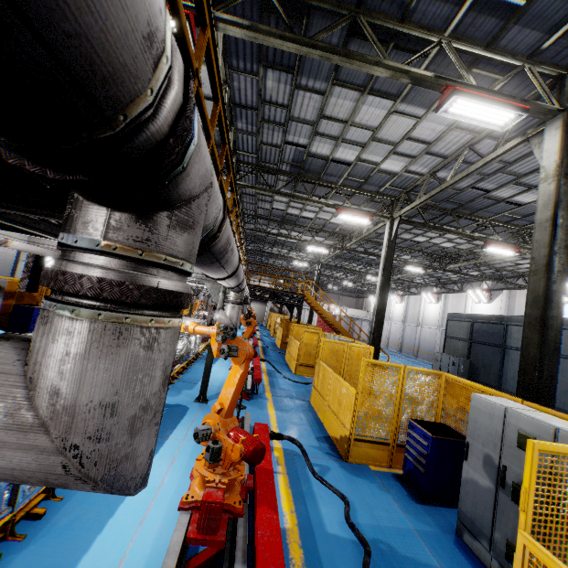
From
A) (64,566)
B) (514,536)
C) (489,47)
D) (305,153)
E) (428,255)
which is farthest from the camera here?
(428,255)

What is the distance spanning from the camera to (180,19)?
2.12 metres

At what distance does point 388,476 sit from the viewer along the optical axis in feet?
19.8

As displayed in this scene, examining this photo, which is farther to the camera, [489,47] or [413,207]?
[413,207]

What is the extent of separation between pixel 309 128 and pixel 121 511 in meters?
10.7

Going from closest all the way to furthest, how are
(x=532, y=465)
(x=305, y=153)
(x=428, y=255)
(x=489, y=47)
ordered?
(x=532, y=465) → (x=489, y=47) → (x=305, y=153) → (x=428, y=255)

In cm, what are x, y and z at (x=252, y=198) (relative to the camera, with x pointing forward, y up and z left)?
(1743, 512, 185)

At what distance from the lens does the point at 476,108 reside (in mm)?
5886

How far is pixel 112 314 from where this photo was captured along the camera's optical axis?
97cm

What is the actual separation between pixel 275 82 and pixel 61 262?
9.11m

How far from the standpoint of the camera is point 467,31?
5876 millimetres

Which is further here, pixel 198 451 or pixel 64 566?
pixel 198 451

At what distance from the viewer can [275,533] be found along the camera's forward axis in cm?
318

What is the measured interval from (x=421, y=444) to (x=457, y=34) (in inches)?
326

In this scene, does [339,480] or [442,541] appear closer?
[442,541]

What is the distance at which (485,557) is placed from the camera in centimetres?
413

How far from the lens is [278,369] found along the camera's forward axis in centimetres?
1487

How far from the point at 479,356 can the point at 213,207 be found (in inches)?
651

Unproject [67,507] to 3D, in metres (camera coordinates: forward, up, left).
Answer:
(3.82, -2.88, 2.80)

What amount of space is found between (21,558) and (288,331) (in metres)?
19.6

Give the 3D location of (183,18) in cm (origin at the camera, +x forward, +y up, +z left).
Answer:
(214, 195, 74)

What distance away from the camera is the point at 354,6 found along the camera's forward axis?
580 centimetres

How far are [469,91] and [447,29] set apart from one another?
145 cm
